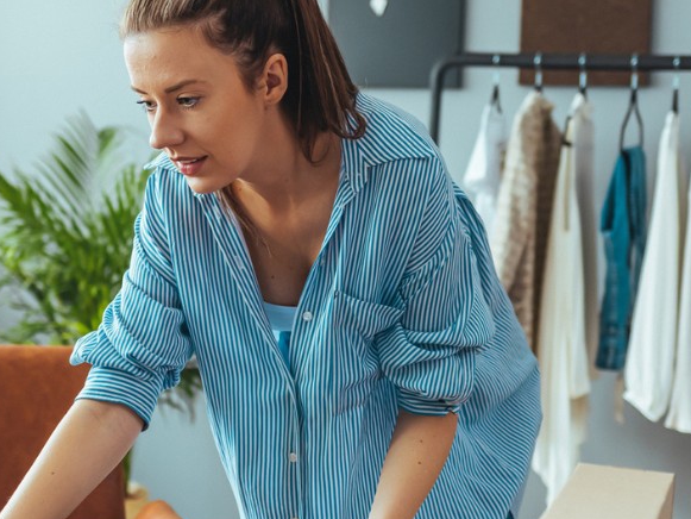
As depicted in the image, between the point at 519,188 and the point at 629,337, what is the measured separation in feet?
1.53

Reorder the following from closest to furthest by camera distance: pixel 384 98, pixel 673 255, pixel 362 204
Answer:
pixel 362 204
pixel 673 255
pixel 384 98

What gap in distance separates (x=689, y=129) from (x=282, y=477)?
2179 mm

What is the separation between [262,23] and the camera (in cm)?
152

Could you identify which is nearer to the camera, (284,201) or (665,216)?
(284,201)

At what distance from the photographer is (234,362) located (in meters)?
1.70

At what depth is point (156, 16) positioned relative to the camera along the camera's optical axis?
4.76 ft

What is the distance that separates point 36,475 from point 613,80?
2522mm

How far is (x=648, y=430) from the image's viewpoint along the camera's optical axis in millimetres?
3644

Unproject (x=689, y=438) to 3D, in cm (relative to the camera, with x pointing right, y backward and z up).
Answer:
(92, -362, -48)

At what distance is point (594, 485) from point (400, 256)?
0.59 meters

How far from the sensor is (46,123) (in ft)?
13.6

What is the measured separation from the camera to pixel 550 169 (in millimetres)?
3330

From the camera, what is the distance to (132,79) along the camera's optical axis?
150cm

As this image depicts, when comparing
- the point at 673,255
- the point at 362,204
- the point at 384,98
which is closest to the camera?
the point at 362,204

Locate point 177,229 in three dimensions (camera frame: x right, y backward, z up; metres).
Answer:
(-0.21, -1.63, 0.04)

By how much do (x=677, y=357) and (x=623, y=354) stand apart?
14 centimetres

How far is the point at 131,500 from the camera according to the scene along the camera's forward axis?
11.3 feet

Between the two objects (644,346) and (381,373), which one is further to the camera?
(644,346)

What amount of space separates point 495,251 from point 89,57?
5.18ft

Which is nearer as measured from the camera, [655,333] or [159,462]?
[655,333]

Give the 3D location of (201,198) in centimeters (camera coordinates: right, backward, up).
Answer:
(-18, -164, 8)

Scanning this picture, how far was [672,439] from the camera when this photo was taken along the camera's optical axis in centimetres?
364
